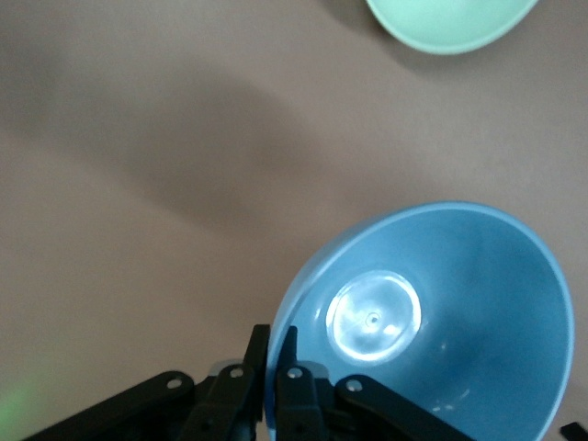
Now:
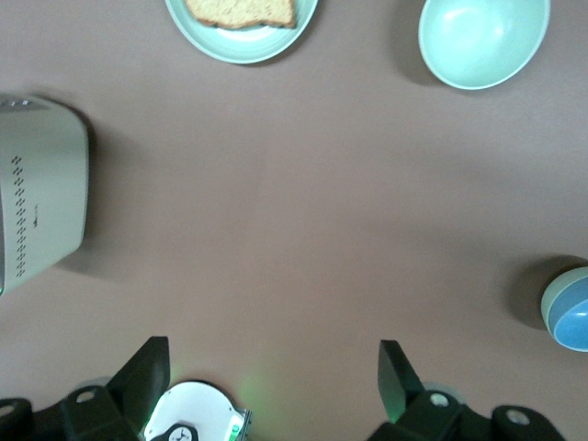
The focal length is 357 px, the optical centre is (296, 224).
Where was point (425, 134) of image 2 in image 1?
[330, 108]
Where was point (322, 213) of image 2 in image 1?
[147, 189]
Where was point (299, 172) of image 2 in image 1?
[117, 110]
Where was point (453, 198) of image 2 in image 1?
[346, 216]
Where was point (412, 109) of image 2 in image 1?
[319, 61]
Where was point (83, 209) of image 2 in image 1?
out of view
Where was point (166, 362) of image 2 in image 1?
on the gripper
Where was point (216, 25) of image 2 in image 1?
out of view
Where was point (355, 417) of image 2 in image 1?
out of view
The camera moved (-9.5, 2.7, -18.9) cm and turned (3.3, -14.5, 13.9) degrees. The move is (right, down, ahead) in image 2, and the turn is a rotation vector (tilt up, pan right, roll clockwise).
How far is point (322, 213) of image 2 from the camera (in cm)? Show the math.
In image 1: (147, 189)
Lens distortion: small
Corrected for the turn = (147, 189) rotated by (-3.3, 14.5, -13.9) degrees = (243, 235)
Parallax in x = 243 − 322 = -79 px
Pixels from centre = 243 − 296 = -53 px
Depth = (focal length × move right − pixels from centre × move ahead) / parallax = (357 × (-9.5) − (-53) × (-18.9)) / (-79) = (-3391.5 − 1001.7) / (-79) = -4393.2 / (-79) = 55.6 cm
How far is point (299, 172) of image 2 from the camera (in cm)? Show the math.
In image 1: (117, 110)
Lens distortion: small
Corrected for the turn = (117, 110) rotated by (-3.3, 14.5, -13.9) degrees = (203, 173)
Parallax in x = 203 − 299 = -96 px
Pixels from centre = 203 − 296 = -93 px
Depth = (focal length × move right − pixels from centre × move ahead) / parallax = (357 × (-9.5) − (-93) × (-18.9)) / (-96) = (-3391.5 − 1757.7) / (-96) = -5149.2 / (-96) = 53.6 cm
